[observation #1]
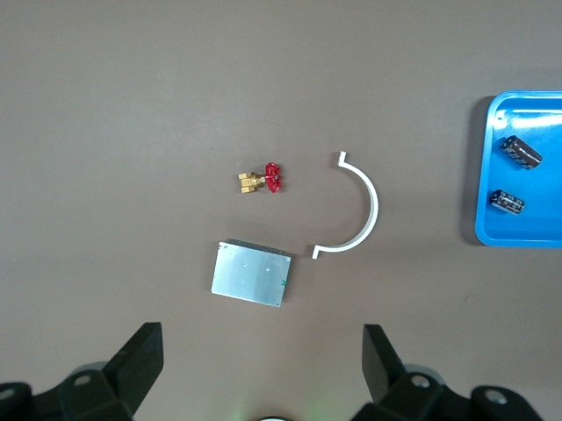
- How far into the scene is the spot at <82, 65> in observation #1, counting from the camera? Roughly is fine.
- roughly 0.60 m
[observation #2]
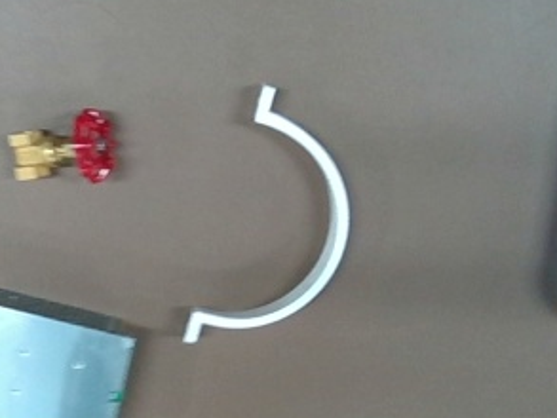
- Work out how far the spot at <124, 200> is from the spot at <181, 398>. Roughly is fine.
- roughly 0.17 m
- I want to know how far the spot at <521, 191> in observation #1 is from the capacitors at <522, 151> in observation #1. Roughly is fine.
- roughly 0.08 m
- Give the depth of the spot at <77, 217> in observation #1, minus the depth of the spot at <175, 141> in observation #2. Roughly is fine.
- 0.10 m
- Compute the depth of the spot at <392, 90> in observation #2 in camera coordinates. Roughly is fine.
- roughly 0.56 m
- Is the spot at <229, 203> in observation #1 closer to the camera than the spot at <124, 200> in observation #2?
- no
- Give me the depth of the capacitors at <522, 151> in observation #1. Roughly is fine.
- roughly 0.57 m
